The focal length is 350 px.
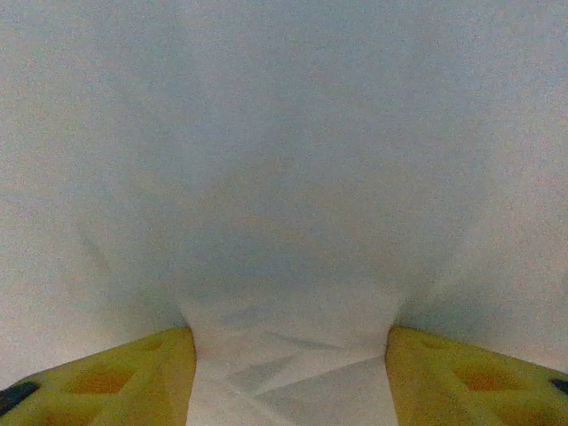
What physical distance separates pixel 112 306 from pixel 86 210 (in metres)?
0.025

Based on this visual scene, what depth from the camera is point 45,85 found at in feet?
0.205

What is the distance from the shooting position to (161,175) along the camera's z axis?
6.8 centimetres

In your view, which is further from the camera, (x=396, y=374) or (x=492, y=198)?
(x=396, y=374)

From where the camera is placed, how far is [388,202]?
0.217 feet

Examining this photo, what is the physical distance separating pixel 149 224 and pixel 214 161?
0.020 meters

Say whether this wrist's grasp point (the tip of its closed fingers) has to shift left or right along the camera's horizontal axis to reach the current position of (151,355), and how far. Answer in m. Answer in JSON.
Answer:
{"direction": "left", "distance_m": 0.030}

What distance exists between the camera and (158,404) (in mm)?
69

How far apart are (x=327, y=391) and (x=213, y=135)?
0.066m

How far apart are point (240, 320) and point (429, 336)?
0.147 ft

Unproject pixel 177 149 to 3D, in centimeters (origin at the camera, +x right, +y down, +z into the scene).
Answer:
(-2.0, -1.3, 6.6)

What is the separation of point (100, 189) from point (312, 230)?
0.044m

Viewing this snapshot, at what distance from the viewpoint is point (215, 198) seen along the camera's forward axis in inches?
2.72

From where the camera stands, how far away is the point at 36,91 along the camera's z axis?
0.207ft

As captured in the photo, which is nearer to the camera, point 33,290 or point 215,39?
point 215,39

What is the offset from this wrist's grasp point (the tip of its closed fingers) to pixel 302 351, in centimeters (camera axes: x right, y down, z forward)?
(0.3, -0.3, -1.2)

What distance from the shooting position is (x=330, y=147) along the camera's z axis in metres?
0.063

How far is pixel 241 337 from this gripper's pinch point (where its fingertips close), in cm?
1.7

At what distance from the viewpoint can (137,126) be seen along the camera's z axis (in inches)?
2.53

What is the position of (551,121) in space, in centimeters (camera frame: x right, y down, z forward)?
(4.5, -1.6, 5.8)

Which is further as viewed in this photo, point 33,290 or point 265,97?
point 33,290

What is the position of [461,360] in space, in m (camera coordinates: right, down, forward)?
(0.036, 0.030, 0.071)

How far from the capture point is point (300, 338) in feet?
0.257
